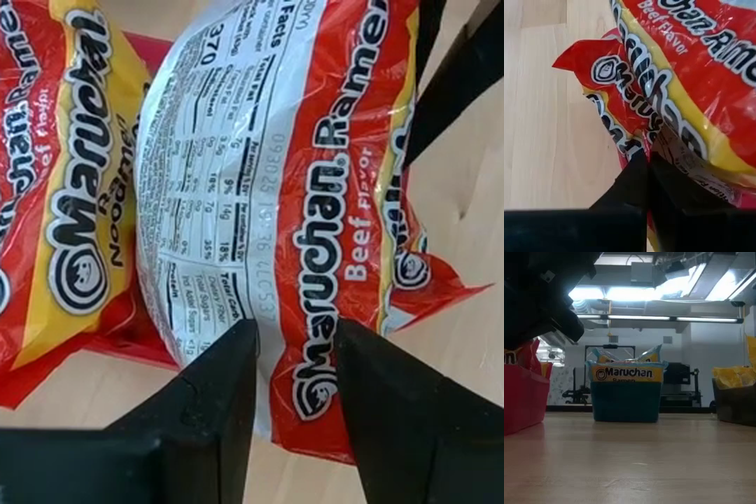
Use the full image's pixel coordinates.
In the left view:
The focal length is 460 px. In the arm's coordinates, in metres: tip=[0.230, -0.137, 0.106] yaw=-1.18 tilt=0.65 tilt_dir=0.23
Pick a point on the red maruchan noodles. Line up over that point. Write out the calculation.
Red maruchan noodles: pixel (262, 210)
Spot straight below the gripper: (293, 335)
Offset right in the image ~ -0.008 m
Offset up in the image ~ 0.029 m
Image right, in the arm's axes = (cos(yaw), sin(yaw)) = (cos(-1.18), sin(-1.18)) = (0.381, -0.925)
Image up, in the arm's axes = (-sin(yaw), cos(yaw)) = (0.925, 0.381)
Move = offset right * image right + offset up * image up = -0.008 * (0.381, -0.925) + 0.029 * (0.925, 0.381) = (0.024, 0.018) m
New position = tip + move = (0.230, -0.137) + (0.024, 0.018) = (0.254, -0.119) m
Length of the move = sqrt(0.024**2 + 0.018**2) = 0.030 m
Already lined up (within 0.02 m)? 0.030 >= 0.02, so no
